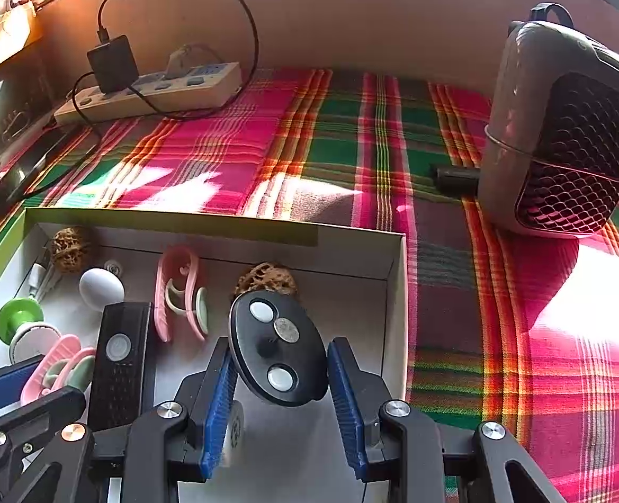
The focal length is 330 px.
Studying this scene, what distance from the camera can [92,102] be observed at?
0.997ft

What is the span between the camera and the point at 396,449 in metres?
0.069

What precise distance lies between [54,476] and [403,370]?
0.106 meters

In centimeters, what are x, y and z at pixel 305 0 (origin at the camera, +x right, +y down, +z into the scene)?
(0.3, -29.2, 29.6)

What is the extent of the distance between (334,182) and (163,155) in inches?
5.79

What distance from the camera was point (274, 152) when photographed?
239 mm

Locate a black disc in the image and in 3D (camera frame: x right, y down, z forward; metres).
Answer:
[278, 347], at (-0.011, 0.033, 0.110)

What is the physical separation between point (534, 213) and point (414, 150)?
112 mm

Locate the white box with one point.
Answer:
(395,312)

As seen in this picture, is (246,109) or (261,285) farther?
(246,109)

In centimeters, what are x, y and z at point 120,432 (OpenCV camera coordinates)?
(-4.9, 4.8, 6.6)

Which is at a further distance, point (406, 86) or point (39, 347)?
point (406, 86)

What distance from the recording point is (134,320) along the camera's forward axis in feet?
0.409

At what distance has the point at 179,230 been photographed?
0.510 feet

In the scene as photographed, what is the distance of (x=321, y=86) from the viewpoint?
32.2cm

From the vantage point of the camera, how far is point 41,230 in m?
0.178

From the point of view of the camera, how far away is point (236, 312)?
4.30 inches

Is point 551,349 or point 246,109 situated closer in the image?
point 551,349

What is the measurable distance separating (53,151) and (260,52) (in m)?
0.279
